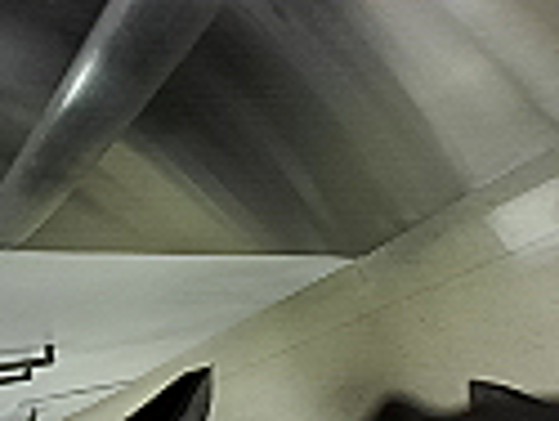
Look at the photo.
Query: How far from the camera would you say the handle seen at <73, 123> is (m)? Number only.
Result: 0.185
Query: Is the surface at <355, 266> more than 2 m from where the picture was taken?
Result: no
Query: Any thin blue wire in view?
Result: no
